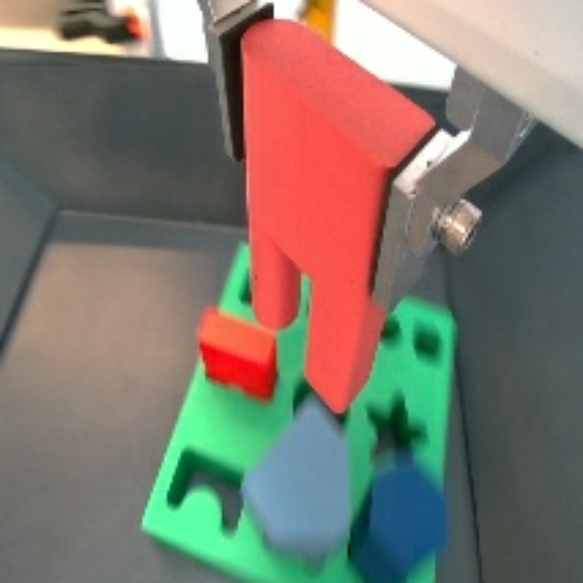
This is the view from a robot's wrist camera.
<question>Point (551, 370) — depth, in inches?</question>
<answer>14.9</answer>
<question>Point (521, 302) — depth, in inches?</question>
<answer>16.6</answer>
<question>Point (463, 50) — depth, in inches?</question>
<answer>2.8</answer>
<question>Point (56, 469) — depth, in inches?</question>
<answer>16.0</answer>
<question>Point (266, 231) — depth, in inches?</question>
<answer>6.2</answer>
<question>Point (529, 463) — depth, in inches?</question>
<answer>14.5</answer>
